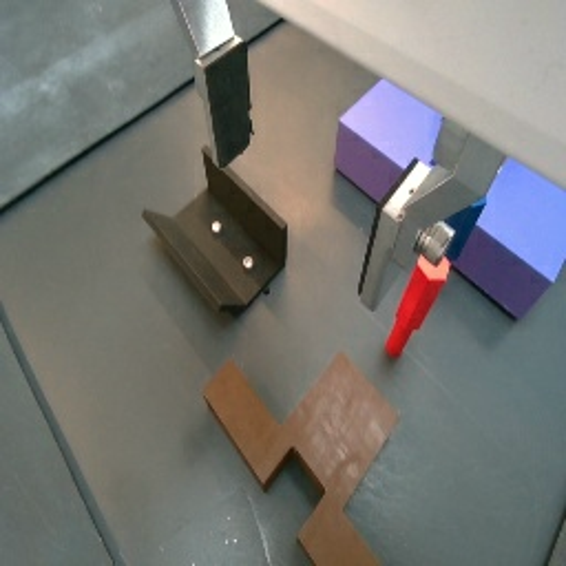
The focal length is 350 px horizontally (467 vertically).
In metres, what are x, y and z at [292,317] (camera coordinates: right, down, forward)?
(0.016, 0.025, 0.335)

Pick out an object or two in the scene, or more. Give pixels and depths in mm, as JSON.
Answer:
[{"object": "dark fixture", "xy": [224, 242], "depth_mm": 366}]

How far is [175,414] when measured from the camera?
295 mm

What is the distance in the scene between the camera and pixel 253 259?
357mm

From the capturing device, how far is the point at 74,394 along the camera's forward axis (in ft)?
0.99

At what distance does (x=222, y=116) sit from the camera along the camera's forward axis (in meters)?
0.16

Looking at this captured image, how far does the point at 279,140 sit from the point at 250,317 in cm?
19.7

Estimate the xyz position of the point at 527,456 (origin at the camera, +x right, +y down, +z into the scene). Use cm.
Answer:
(20.5, 10.7, 28.0)

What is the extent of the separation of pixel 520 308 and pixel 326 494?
8.99 inches

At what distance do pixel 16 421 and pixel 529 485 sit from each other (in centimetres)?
40.9

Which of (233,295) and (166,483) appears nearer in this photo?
(166,483)

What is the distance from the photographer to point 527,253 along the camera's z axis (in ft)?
0.98

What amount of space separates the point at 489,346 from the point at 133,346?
0.33 meters

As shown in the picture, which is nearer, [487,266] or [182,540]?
[182,540]

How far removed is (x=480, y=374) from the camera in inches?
12.20

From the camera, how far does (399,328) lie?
0.946ft

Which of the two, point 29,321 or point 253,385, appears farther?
point 29,321

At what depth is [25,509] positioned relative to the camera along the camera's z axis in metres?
0.24
